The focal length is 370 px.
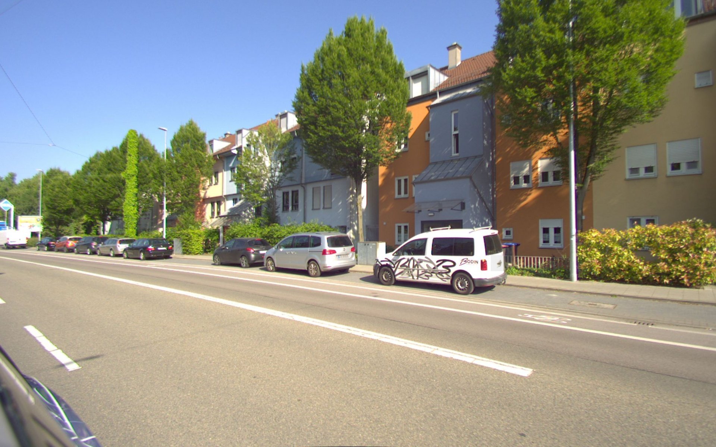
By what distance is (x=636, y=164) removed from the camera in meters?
14.5

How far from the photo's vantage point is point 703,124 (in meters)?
13.2

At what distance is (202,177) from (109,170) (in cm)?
1303

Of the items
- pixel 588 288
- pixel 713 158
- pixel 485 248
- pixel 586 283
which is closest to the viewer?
pixel 485 248

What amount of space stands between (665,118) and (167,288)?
1834 centimetres

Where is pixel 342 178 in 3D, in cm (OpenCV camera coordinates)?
(-56, -237, 2051)

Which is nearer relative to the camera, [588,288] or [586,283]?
[588,288]

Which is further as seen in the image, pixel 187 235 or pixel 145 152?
pixel 145 152

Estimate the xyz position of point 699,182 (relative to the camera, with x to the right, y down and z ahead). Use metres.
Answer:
(12.32, -1.38, 13.20)

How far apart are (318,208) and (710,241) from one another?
19875 millimetres

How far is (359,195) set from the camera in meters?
24.0

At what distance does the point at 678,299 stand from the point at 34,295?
16.3 m

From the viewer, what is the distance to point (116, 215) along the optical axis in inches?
1493

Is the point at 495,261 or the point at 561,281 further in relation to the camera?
the point at 561,281

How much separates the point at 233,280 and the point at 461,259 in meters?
8.52

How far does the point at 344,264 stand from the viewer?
14.7 m

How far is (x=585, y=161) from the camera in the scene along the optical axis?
1374cm

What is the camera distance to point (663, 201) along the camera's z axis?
45.4 ft

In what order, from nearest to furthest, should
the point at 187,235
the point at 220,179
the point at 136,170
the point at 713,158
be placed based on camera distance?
the point at 713,158 < the point at 187,235 < the point at 220,179 < the point at 136,170

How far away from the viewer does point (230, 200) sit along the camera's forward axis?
111 ft

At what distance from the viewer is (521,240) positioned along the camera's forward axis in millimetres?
17229

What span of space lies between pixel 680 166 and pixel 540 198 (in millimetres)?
4836

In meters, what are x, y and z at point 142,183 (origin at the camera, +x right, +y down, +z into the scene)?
(-21.52, -3.88, 38.13)
